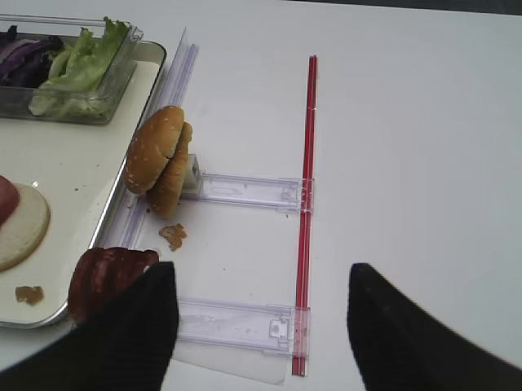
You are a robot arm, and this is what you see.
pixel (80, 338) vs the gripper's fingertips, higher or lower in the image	lower
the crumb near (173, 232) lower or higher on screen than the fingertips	higher
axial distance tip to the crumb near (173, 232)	23.3 centimeters
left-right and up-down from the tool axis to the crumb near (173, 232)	8.3 centimeters to the left, 10.7 centimeters down
